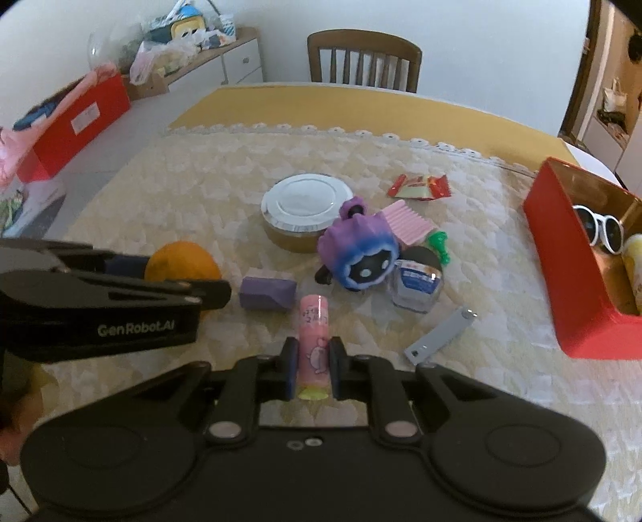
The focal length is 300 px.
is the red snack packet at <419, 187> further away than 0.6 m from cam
No.
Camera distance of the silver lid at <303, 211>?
0.225 m.
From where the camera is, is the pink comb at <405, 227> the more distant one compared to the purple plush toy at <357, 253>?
Yes.
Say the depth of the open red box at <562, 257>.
0.179 m.
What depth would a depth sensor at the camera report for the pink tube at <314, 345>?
0.131 m.
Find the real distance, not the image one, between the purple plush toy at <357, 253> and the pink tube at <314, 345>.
0.069 m.
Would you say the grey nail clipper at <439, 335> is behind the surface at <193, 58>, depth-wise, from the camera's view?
No.
